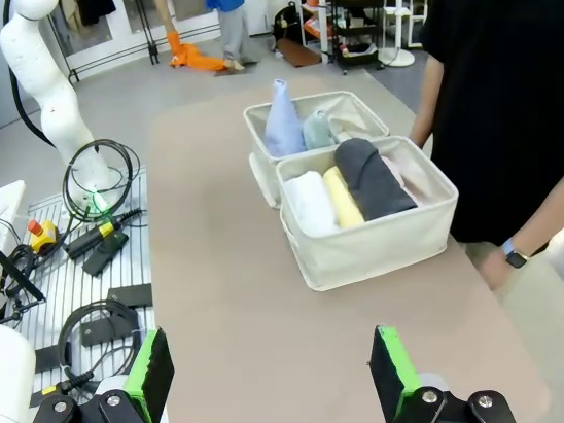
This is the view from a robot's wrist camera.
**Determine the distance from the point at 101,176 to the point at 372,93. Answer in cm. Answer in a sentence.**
A straight line from the point at 101,176 to the point at 372,93 would be 238.2 cm long.

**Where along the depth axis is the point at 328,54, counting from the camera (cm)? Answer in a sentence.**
In this image, the depth of the point at 328,54 is roughly 327.7 cm.

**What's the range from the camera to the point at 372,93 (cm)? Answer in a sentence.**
The range from the camera to the point at 372,93 is 285.8 cm.

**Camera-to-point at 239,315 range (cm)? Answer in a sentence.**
The point at 239,315 has a depth from the camera of 63.2 cm.

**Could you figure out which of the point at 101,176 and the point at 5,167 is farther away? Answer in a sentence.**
Of the point at 101,176 and the point at 5,167, the one with the larger depth is the point at 5,167.

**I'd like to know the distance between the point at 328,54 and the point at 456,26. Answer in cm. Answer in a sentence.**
In the real scene, the point at 328,54 and the point at 456,26 are separated by 293.6 cm, point to point.

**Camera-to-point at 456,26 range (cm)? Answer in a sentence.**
Measured from the camera, the point at 456,26 is 57.2 cm away.

